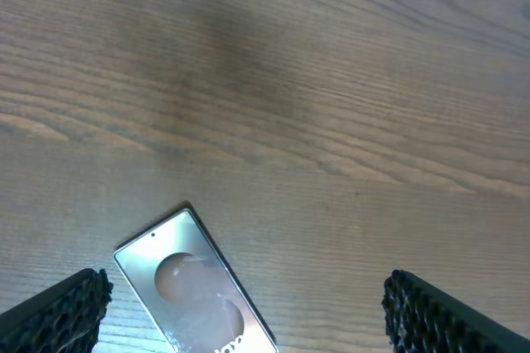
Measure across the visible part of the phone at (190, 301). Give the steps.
Real size: about 8.0 cm
Edge pixels: (156, 323), (233, 275)
Size in pixels = sqrt((233 - 156)^2 + (323 - 275)^2) = 91 px
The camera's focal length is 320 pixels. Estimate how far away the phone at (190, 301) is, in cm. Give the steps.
Depth = focal length * real size / size in pixels = 320 * 8.0 / 91 = 28.1 cm
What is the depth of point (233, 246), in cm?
30.8
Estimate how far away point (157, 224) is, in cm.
28.9
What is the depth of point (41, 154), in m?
0.278
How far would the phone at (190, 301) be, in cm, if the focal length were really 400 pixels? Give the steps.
Depth = focal length * real size / size in pixels = 400 * 8.0 / 91 = 35.2 cm
